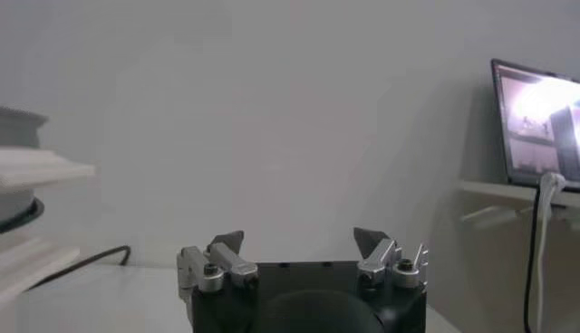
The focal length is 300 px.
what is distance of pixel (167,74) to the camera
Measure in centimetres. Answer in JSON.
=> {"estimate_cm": 51.2}
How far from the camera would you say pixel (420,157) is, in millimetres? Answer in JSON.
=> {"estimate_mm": 650}
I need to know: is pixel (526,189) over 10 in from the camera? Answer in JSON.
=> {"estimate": true}
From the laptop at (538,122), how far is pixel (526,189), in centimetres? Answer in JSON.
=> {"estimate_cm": 26.1}
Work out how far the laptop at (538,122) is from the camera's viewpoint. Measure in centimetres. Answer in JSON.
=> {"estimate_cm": 63.6}
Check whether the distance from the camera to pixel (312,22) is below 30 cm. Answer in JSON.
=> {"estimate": false}
